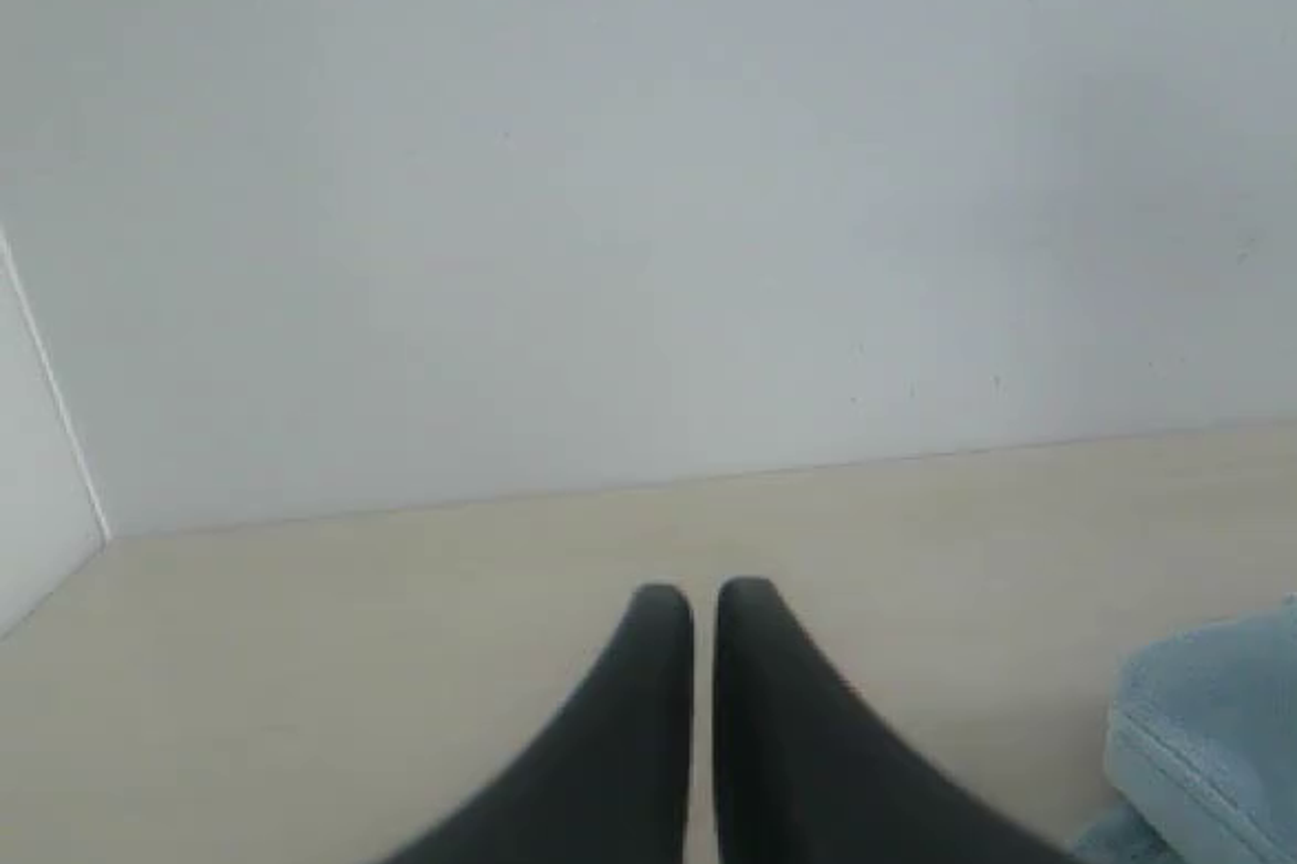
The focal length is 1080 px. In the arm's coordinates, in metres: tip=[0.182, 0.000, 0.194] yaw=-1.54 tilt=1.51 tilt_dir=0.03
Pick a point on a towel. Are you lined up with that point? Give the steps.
Towel: pixel (1282, 756)
Where the gripper would land if lowered straight down: below the image
Error right in the image ≈ 0.184 m
Error up in the image ≈ 0.211 m
Image right, in the arm's axes = (cos(yaw), sin(yaw)) = (cos(-1.54), sin(-1.54)) = (0.031, -1.000)
Image up, in the arm's axes = (-sin(yaw), cos(yaw)) = (1.000, 0.031)
Move = error right × image right + error up × image up = 0.184 × (0.031, -1.000) + 0.211 × (1.000, 0.031) = (0.217, -0.177) m
Target = tip + move = (0.182, 0.000) + (0.217, -0.177) = (0.399, -0.177) m
Distance to move = √(0.217² + (-0.177)²) = 0.280 m
Lined up (within 0.02 m)? 0.280 ≥ 0.02, so no
